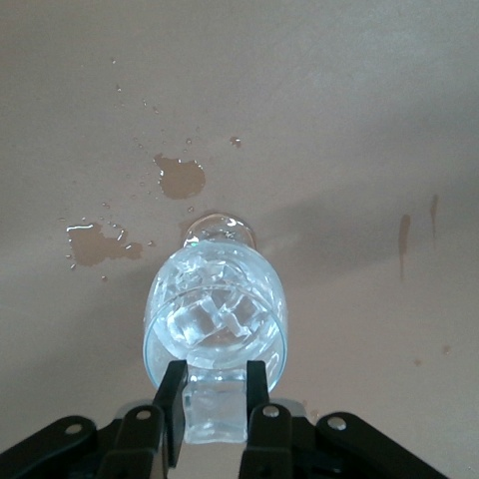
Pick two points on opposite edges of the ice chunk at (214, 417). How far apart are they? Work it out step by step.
Physical span ≈ 2.3 cm
Edge pixels: (213, 380), (215, 441)
Span in the image = √((215 - 213)² + (441 - 380)²) = 61 px
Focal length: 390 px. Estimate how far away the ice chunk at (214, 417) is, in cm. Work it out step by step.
Distance = focal length × physical span / span in the image = 390 × 2.3 / 61 = 14.7 cm
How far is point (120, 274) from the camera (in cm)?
35.7
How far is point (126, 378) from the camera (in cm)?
38.0
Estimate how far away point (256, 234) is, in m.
0.354
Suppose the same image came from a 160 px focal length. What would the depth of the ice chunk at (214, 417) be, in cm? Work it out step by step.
Distance = focal length × physical span / span in the image = 160 × 2.3 / 61 = 6.0 cm
